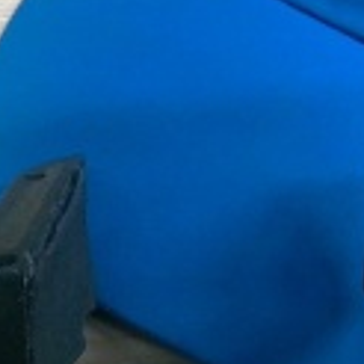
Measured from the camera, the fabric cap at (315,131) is 12.5 cm away.
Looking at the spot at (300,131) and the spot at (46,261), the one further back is the spot at (300,131).
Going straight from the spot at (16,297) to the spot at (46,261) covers 0.8 cm.
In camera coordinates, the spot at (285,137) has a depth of 12.5 cm.
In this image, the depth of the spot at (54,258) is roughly 8.1 cm.
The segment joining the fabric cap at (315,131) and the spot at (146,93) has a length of 3.4 cm.
